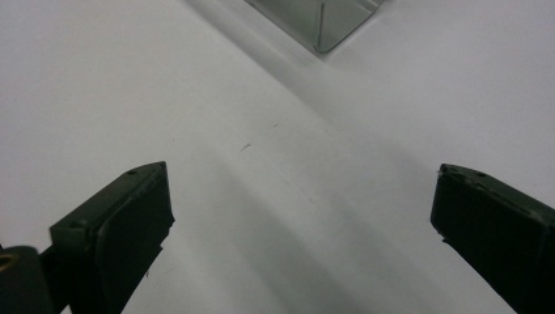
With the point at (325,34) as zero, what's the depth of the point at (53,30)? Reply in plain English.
Behind the point at (325,34), at a greater camera distance, sits the point at (53,30), by 0.028 m.
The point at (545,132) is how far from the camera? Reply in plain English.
The camera is separated from the point at (545,132) by 0.137 m.
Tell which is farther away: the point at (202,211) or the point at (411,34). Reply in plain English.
Depth comparison of the point at (202,211) and the point at (411,34): the farther is the point at (411,34).
